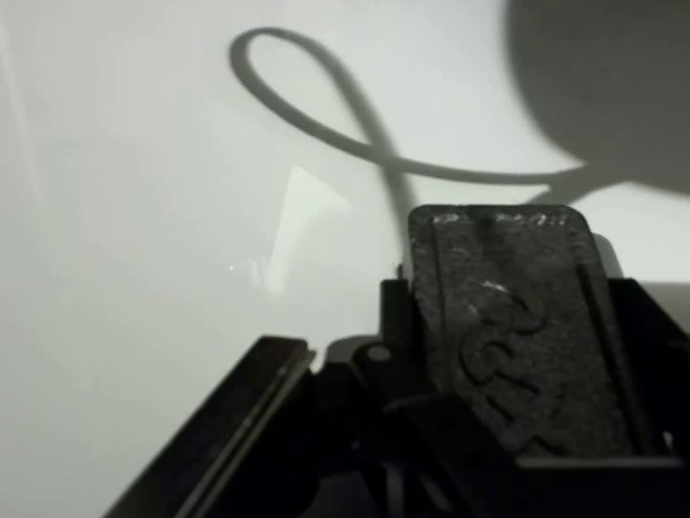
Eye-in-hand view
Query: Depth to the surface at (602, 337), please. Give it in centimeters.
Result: 14.1 centimeters, roughly.
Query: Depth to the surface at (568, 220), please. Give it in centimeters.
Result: 16.5 centimeters, roughly.
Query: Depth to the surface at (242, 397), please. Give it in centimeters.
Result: 10.8 centimeters, roughly.
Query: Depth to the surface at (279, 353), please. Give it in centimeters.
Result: 11.9 centimeters, roughly.
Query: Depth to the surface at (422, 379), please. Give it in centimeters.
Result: 11.2 centimeters, roughly.
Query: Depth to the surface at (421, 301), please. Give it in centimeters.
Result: 14.7 centimeters, roughly.
